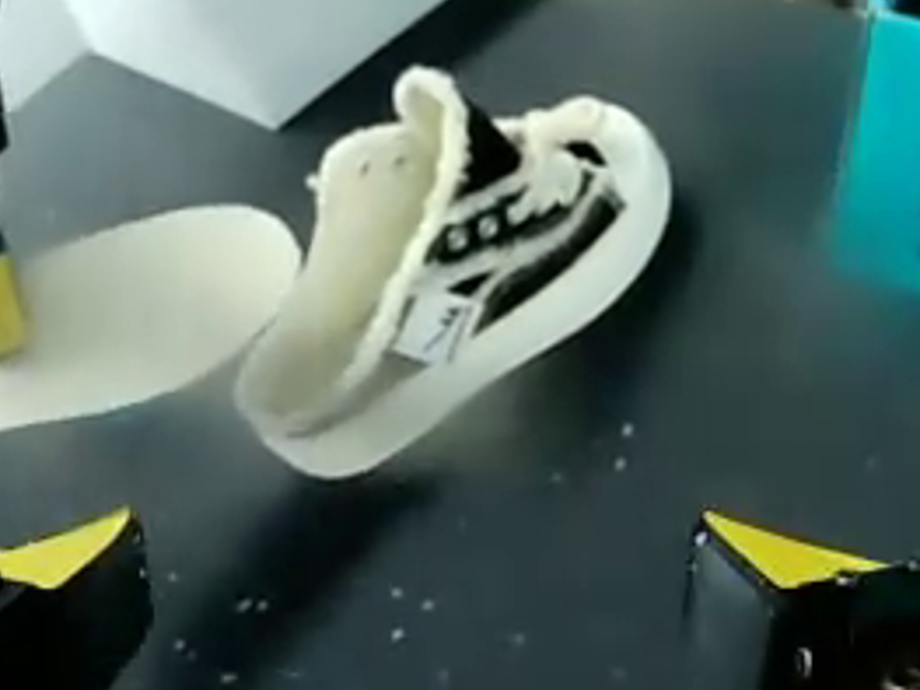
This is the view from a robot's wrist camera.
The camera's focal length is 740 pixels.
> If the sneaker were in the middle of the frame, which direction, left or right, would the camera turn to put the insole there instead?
left
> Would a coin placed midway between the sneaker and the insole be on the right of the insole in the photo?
yes
